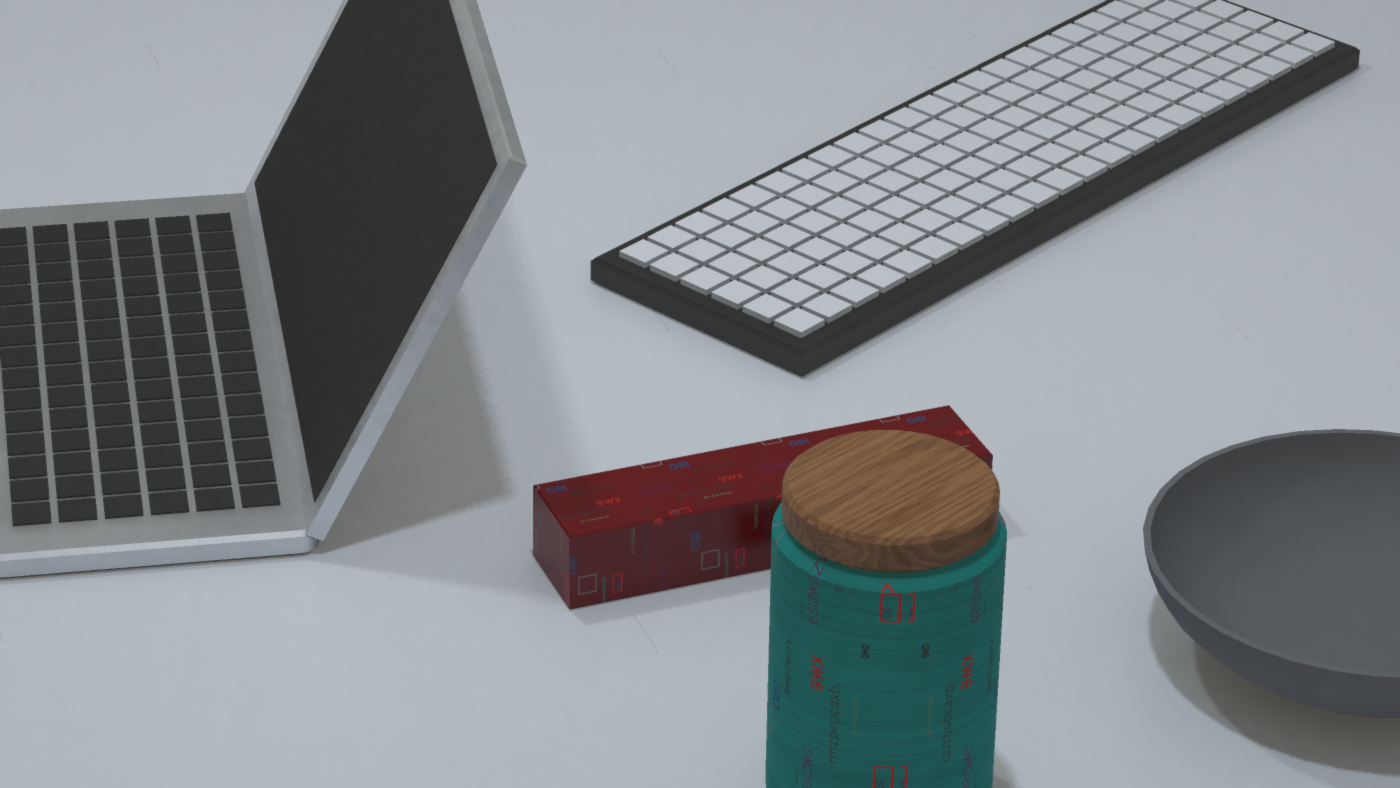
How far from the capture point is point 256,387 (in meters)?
1.889

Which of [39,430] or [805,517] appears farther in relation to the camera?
[39,430]

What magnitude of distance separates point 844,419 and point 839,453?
29.9 centimetres

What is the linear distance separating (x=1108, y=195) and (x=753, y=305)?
21.5 centimetres

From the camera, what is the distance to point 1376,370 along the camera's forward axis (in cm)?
194.2

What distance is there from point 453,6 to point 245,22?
40.9cm

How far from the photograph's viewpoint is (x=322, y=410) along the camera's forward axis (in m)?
1.825

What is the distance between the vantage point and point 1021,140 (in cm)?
209.7

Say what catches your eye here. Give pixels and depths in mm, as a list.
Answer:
- laptop [249,311]: 1950 mm
- keyboard [968,175]: 2065 mm

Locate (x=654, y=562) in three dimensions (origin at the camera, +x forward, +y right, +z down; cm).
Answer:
(176.6, -1.9, 6.9)

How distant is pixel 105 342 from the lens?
192.2 cm

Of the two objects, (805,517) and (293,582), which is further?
(293,582)

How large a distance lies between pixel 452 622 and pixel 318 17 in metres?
0.579

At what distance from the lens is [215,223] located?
2.020 metres

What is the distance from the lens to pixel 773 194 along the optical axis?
204.5 cm

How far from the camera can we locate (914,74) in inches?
86.52

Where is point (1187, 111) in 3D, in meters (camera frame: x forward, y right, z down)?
(2.127, 0.240, -0.139)
